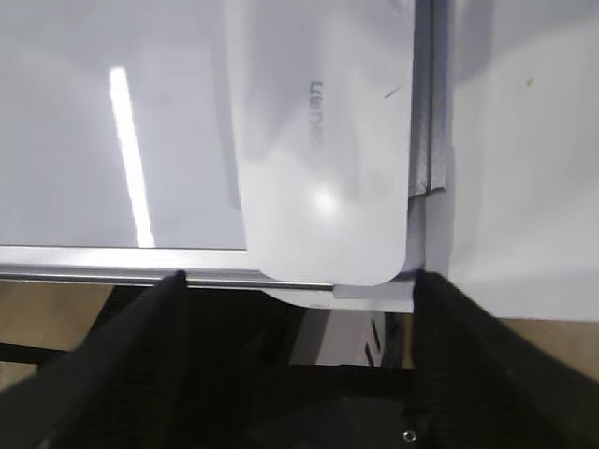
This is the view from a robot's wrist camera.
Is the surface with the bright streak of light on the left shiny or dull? Shiny
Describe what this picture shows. A close view from a gripper shows a white, round-cornered object with faint grey lettering lying over a shiny pale panel with a metal edge, with the gripper's dark fingers at the bottom.
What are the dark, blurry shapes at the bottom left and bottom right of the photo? The gripper's fingers
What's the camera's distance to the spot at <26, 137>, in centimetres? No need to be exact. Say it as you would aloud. twenty-two centimetres
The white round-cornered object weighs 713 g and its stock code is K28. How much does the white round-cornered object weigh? 713 g
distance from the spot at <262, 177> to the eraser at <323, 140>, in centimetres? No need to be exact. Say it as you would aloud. three centimetres
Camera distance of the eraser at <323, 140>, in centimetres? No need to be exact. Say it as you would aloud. sixteen centimetres
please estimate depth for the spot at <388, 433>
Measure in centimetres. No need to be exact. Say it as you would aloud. twenty-four centimetres
